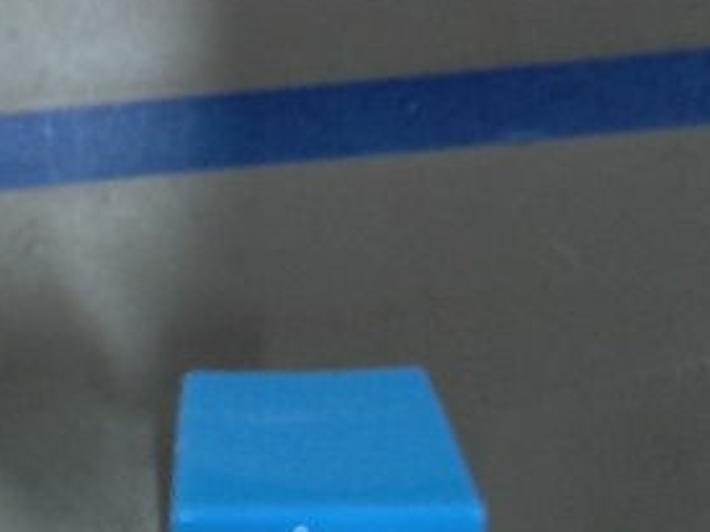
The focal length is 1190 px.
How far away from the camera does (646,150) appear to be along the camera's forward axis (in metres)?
0.175

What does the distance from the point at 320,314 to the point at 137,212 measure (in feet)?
0.102

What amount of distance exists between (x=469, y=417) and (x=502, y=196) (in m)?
0.034

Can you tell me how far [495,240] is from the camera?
0.176 m

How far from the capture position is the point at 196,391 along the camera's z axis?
0.158 m

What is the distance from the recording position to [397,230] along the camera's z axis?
17.4 centimetres

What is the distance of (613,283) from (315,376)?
48mm

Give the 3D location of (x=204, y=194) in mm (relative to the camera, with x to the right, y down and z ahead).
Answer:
(-22, -10, 171)

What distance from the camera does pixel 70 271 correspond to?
0.561ft

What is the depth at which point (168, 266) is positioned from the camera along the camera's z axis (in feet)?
0.567

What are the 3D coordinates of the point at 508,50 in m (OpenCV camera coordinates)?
(0.021, -0.030, 0.169)

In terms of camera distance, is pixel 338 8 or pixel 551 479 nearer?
pixel 338 8

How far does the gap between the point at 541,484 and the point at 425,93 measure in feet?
0.208

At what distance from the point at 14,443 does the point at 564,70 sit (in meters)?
0.098

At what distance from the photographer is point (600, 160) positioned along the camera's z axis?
6.87 inches

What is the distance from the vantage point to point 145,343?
0.176 m

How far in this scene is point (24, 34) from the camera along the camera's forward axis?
0.160 metres

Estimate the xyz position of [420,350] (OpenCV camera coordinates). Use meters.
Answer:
(0.010, 0.013, 0.180)

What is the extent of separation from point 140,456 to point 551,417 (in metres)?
0.063
